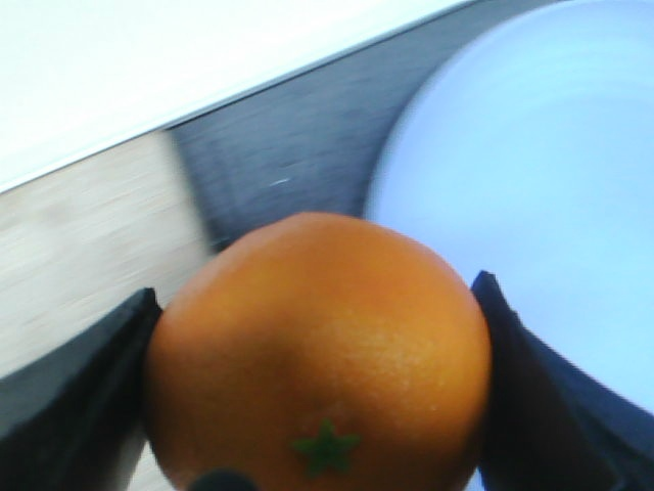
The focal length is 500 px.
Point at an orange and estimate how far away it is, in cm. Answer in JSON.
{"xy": [319, 362], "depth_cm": 8.2}
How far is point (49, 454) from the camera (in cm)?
7.1
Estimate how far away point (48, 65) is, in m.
0.23
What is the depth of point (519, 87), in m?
0.24
